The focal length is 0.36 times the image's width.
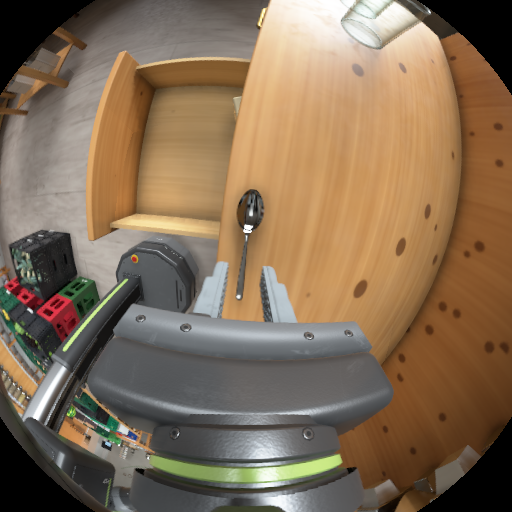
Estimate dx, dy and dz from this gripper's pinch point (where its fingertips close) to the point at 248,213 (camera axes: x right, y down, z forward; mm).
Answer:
(2, -62, 31)

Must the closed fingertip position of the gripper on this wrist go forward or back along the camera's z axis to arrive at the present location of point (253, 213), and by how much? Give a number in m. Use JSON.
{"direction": "forward", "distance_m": 0.031}

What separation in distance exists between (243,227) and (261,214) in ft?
0.078

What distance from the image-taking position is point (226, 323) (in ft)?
0.233

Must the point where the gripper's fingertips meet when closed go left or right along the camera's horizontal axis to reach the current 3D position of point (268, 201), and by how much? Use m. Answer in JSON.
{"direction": "right", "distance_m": 0.024}

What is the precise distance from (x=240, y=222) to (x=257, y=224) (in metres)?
0.018

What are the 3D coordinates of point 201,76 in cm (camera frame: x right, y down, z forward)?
(-10.9, -35.8, 22.5)

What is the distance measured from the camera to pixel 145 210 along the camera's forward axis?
1.185 feet

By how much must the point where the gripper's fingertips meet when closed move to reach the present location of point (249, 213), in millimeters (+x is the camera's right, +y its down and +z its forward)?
(3, -62, 31)

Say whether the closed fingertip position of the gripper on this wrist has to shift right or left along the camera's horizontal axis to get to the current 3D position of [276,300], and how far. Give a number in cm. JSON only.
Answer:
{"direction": "right", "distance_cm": 2.3}

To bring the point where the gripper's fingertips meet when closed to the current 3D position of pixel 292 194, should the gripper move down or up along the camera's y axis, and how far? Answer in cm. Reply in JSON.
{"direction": "up", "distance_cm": 8.4}

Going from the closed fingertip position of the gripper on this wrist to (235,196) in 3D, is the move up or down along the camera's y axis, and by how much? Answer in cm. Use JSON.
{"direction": "up", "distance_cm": 8.0}

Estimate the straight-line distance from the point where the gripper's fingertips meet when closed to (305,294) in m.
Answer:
0.117

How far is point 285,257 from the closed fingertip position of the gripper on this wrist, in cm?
7.4

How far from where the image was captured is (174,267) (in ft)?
2.884

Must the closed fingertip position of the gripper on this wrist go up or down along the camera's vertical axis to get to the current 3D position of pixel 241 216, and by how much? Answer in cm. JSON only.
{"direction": "up", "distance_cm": 5.8}

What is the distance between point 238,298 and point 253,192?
0.133m

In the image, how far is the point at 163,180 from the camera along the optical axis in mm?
341

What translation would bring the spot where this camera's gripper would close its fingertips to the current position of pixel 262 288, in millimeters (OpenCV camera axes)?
(16, 10, -20)

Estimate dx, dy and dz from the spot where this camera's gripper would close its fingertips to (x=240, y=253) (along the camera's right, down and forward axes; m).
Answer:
(-0.008, -0.019, 0.050)
